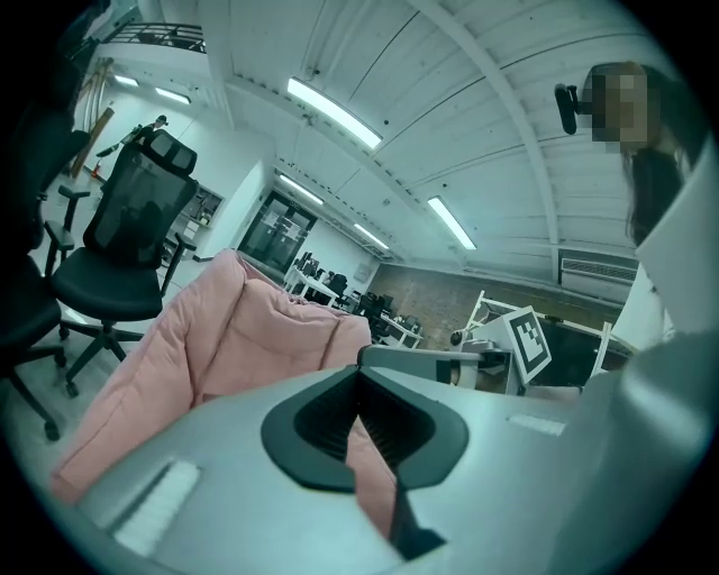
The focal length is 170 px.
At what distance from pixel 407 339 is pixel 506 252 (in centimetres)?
290.8

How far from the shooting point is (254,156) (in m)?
2.532

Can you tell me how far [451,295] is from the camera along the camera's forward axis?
12.393ft

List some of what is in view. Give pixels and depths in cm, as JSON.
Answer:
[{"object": "pink chair", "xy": [246, 336], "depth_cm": 47.7}]

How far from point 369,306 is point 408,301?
129.4 cm

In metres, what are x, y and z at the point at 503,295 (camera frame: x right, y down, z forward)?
(2.961, 0.201, 2.814)

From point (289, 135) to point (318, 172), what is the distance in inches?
41.40

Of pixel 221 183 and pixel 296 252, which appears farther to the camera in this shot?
pixel 296 252

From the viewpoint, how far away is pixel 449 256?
403.6 cm

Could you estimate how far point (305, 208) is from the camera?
479.9cm

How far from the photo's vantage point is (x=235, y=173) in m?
2.449

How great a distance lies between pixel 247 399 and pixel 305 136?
11.878ft

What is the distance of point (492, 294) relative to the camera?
9.889 feet

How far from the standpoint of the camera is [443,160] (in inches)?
67.89

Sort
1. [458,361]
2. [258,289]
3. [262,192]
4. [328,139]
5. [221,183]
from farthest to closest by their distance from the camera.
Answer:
[262,192] → [221,183] → [328,139] → [258,289] → [458,361]

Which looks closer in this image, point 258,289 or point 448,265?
point 258,289

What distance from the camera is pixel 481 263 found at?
3412 millimetres

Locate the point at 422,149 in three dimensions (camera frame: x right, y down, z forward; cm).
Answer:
(82.6, -174.4, 173.6)
